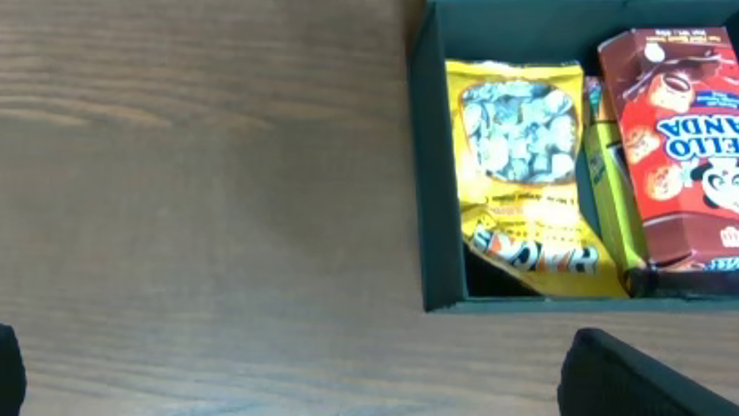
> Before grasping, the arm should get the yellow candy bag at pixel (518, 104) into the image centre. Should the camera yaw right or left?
right
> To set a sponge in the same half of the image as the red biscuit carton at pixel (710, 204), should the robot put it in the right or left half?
right
